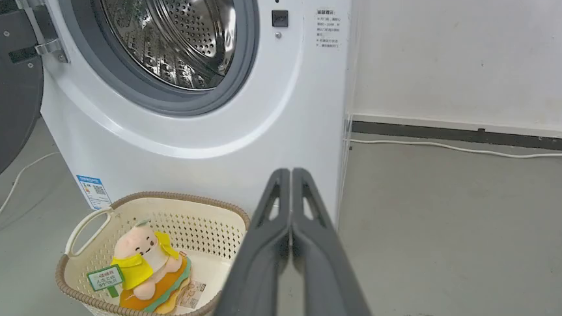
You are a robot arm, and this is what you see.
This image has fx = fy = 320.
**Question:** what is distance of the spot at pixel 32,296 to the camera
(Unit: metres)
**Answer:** 0.640 metres or so.

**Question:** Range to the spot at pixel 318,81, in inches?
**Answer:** Estimated at 17.7 inches.

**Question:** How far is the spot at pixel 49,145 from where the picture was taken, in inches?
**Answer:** The camera is 45.1 inches from the spot at pixel 49,145.

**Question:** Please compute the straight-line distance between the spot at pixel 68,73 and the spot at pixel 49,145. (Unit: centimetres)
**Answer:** About 72.4 centimetres, straight-line.

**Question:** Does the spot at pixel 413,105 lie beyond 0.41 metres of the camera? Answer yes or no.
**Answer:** yes

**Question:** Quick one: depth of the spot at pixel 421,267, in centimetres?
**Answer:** Maybe 65.4 centimetres.

